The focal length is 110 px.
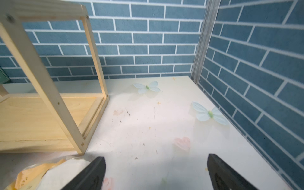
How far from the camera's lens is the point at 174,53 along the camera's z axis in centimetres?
49.0

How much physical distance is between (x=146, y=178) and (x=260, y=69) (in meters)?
0.353

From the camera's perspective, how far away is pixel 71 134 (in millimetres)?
183

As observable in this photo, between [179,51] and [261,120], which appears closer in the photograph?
[261,120]

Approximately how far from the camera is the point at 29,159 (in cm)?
21.0

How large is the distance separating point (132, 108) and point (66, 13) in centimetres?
23.8

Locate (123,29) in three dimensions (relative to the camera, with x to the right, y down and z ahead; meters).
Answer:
(-0.118, -0.248, 0.410)

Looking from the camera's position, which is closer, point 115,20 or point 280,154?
point 280,154

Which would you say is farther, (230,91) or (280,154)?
(230,91)

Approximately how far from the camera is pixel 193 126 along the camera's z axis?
11.30 inches

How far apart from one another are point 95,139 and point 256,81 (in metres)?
0.423

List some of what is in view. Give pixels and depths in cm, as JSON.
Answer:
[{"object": "orange box", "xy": [33, 177], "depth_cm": 14.6}, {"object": "shelf", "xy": [41, 115], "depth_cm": 26.6}]

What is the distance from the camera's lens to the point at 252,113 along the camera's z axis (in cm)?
29.3

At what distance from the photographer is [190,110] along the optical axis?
33.5cm

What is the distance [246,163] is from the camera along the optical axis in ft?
0.707

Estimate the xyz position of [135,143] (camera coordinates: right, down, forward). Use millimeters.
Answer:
(-42, 95, 241)

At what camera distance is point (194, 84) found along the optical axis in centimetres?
46.2

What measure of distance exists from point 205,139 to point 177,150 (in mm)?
78
